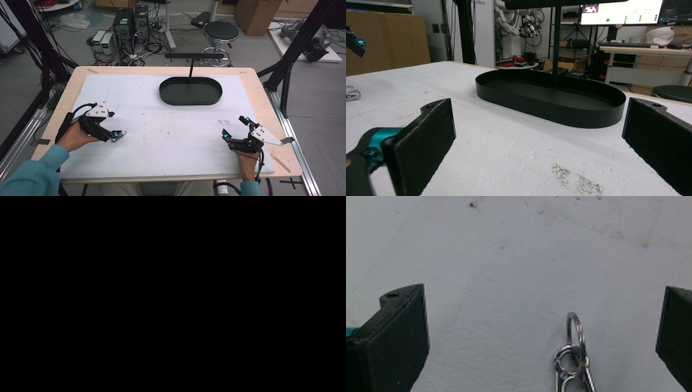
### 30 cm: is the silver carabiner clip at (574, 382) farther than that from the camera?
Nope

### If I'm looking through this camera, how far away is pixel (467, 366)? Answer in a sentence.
That's 17.0 cm.

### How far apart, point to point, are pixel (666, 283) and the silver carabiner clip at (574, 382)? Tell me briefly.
Straight line: 7.9 cm.

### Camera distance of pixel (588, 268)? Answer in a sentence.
I'd estimate 18.7 cm.

